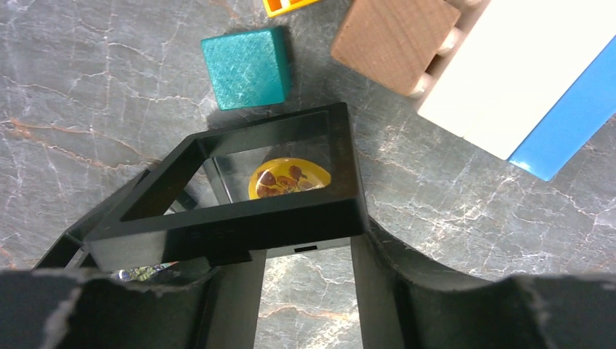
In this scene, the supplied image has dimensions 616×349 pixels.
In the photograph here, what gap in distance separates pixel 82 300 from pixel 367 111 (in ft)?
0.402

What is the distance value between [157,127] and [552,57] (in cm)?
15.5

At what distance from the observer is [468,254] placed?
0.564 feet

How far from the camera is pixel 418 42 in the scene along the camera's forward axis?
0.320 feet

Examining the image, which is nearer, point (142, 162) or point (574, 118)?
point (574, 118)

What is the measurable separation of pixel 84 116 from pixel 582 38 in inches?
7.64

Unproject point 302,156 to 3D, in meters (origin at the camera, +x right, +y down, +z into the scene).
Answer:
(-0.005, -0.009, 0.149)

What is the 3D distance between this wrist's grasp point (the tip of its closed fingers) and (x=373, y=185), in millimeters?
35

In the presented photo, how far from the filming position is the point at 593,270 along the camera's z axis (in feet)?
0.568

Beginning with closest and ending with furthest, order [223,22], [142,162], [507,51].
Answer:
[507,51] < [223,22] < [142,162]

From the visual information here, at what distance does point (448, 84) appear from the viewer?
101mm

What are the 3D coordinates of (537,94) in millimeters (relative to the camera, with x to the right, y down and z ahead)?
(73, -26, 101)

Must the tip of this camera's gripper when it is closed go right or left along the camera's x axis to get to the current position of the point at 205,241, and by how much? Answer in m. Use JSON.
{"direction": "left", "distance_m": 0.026}

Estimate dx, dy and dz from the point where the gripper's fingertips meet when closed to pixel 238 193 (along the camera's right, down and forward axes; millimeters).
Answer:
(-36, -10, 10)

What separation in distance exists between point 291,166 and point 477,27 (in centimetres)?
8.7

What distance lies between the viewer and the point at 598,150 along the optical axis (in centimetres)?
14.1

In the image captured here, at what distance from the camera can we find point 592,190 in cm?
15.0

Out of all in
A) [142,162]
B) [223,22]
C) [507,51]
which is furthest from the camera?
[142,162]

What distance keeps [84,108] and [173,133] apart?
41mm

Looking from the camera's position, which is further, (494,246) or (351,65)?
(494,246)

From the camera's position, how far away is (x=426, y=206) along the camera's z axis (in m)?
0.159

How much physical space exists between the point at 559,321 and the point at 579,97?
0.101m

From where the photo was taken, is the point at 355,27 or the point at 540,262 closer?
the point at 355,27

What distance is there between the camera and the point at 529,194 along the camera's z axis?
0.502 ft

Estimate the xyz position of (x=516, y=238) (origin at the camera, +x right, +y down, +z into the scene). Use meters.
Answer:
(0.108, 0.033, 0.165)

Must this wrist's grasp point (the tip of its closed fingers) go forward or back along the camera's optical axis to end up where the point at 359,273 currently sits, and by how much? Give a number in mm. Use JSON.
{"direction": "back", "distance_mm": 28}

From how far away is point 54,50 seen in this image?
131 millimetres
